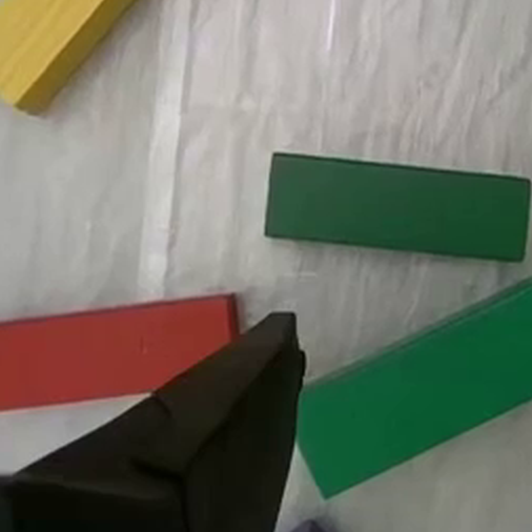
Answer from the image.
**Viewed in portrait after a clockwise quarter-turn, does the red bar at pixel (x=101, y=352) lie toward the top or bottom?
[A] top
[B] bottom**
[A]

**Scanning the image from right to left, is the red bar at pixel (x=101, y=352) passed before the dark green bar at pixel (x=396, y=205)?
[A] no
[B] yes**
[A]

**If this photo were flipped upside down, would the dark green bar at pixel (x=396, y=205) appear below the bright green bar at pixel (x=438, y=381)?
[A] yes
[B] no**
[A]

